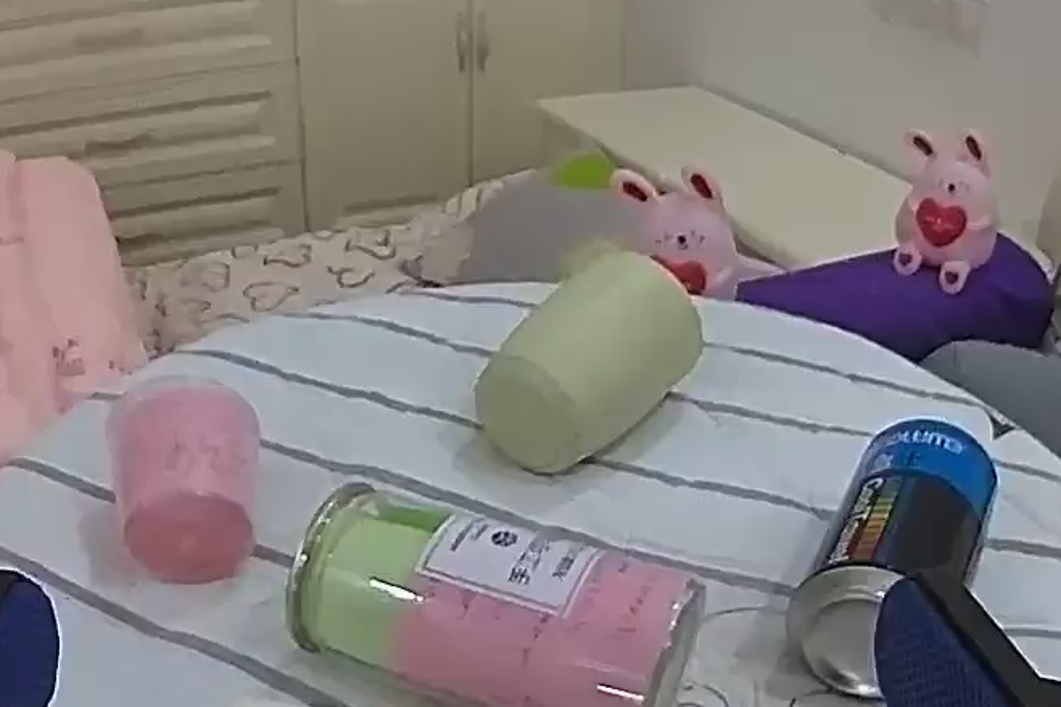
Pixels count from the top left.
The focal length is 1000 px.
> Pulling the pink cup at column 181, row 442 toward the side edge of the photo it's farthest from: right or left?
right
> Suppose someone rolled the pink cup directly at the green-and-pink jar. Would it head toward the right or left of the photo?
right
